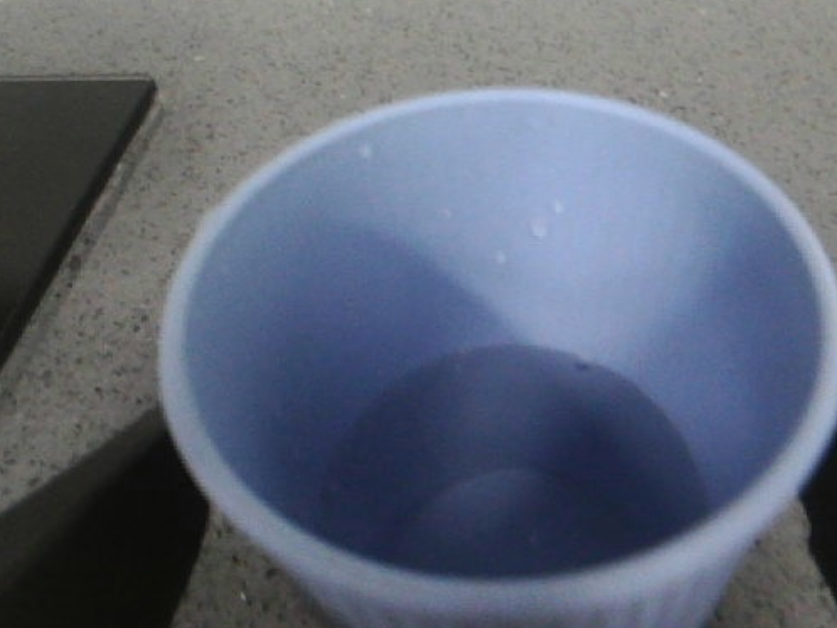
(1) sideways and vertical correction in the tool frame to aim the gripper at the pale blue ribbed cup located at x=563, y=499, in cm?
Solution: 1.1 cm to the right, 3.8 cm down
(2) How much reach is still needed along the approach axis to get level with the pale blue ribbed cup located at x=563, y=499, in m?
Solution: Roughly 0.038 m
